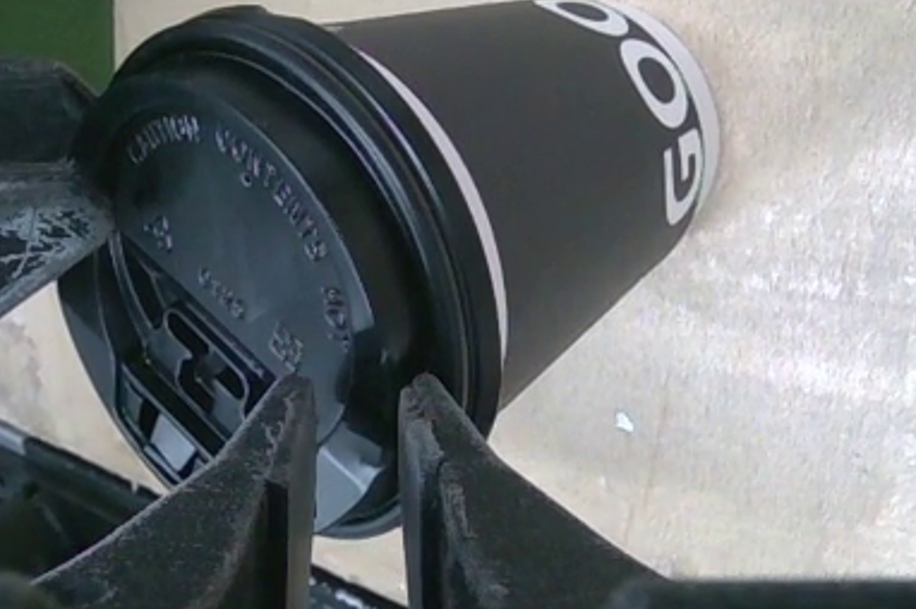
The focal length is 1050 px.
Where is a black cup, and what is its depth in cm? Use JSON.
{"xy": [404, 188], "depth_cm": 14.2}
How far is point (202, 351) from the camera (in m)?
0.170
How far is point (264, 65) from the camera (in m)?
0.149
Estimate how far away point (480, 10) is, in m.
0.191
